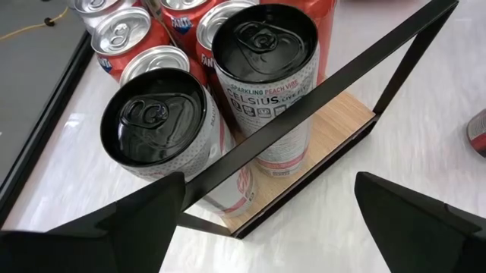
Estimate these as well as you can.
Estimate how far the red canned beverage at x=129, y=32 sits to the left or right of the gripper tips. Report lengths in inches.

4.2 inches to the left

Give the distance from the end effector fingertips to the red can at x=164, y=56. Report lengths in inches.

about 5.0 inches

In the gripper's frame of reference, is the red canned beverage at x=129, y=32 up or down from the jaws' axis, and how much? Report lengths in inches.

2.7 inches up

